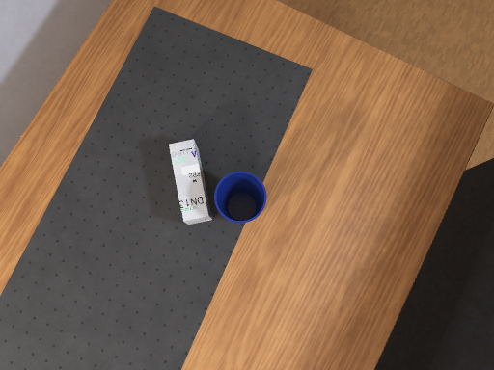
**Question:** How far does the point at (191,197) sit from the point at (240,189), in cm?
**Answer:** 8.5

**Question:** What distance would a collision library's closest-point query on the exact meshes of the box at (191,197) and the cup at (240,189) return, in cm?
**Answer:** 1.9

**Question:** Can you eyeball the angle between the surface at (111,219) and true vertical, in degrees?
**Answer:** 90

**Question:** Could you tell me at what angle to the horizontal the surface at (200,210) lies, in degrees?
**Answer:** 0

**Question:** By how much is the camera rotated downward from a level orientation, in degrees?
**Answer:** 79

